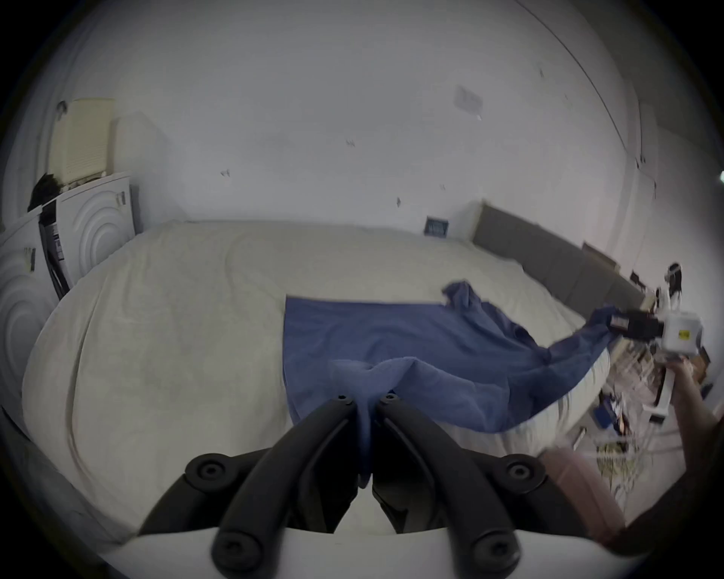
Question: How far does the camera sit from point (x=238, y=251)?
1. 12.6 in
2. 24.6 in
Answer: 2. 24.6 in

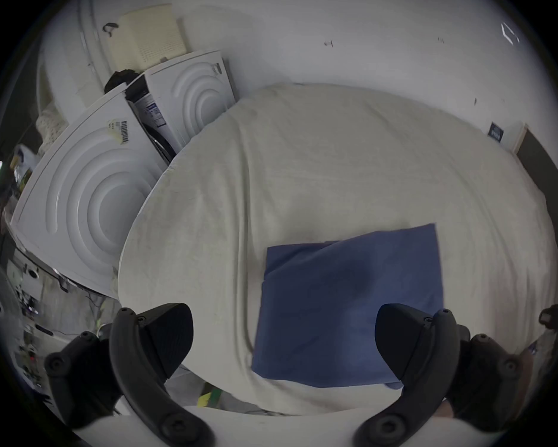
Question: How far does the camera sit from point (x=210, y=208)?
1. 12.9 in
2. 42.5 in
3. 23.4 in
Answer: 1. 12.9 in

